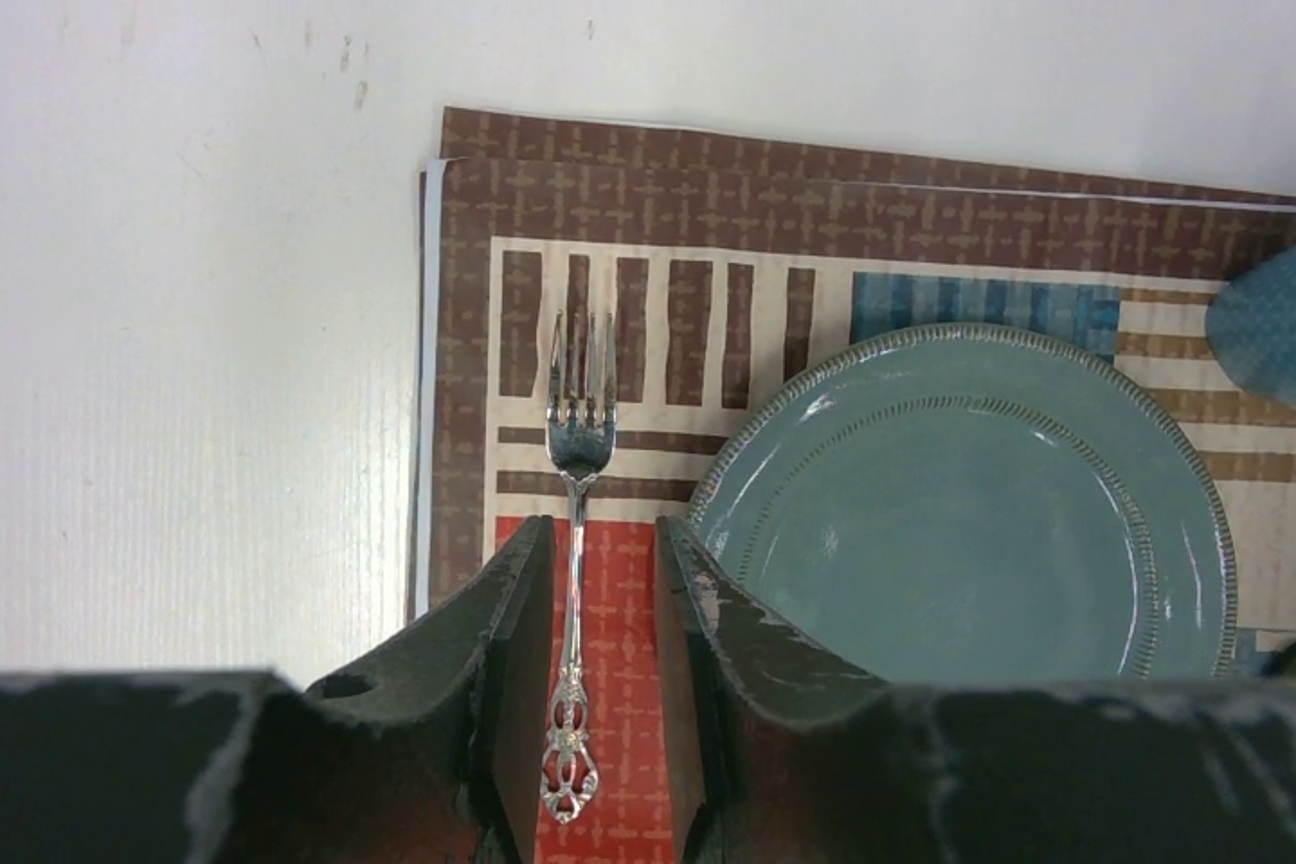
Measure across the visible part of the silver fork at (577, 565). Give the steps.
Real span ~ 18.4 cm
Opposite edges: (574, 816), (581, 357)
Apparent span = sqrt((581 - 574)**2 + (816 - 357)**2) = 459 px
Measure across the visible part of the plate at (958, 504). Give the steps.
Real span ~ 20.2 cm
Opposite edges: (690, 512), (1215, 495)
Apparent span = sqrt((1215 - 690)**2 + (512 - 495)**2) = 525 px
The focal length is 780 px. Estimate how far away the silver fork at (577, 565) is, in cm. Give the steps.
Distance from the camera = focal length * real span / apparent span = 780 * 18.4 / 459 = 31.3 cm
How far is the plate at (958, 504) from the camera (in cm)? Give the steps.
Distance from the camera = focal length * real span / apparent span = 780 * 20.2 / 525 = 30.0 cm
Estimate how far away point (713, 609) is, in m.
0.097
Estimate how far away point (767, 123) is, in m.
0.298
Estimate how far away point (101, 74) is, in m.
0.288
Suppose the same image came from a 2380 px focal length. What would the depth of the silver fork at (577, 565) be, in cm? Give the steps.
Distance from the camera = focal length * real span / apparent span = 2380 * 18.4 / 459 = 95.4 cm
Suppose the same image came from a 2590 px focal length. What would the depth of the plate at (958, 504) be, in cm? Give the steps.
Distance from the camera = focal length * real span / apparent span = 2590 * 20.2 / 525 = 99.7 cm
